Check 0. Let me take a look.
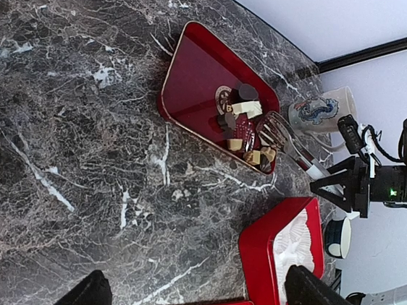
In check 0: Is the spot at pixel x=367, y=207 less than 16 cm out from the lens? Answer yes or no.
No.
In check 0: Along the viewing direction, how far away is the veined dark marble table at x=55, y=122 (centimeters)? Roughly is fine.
20 cm.
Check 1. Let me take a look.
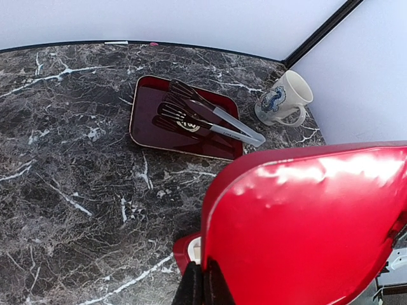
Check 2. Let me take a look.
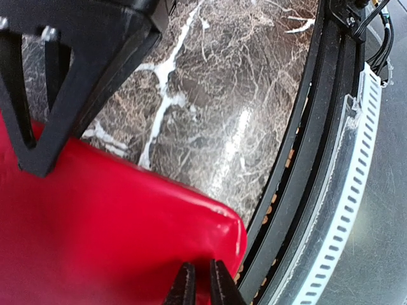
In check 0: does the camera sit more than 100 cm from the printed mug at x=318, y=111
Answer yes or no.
No.
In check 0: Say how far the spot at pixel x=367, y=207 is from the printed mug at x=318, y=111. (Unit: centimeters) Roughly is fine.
23 cm.
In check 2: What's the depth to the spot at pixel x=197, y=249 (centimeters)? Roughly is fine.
9 cm.
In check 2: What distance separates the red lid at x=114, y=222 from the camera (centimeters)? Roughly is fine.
9 cm.
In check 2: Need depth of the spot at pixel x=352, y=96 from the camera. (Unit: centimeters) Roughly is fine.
20 cm.
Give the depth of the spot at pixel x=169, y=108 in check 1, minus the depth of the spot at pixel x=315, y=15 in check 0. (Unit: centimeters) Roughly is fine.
-8 cm.
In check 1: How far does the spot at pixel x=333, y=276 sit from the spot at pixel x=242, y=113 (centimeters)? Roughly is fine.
45 cm.
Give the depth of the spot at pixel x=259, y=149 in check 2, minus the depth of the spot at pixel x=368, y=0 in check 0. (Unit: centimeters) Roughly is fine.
-27 cm.
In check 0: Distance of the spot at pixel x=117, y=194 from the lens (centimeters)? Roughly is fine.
24 cm.
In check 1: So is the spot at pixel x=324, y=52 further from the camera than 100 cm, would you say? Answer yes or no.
No.
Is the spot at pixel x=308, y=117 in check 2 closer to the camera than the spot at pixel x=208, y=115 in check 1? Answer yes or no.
Yes.
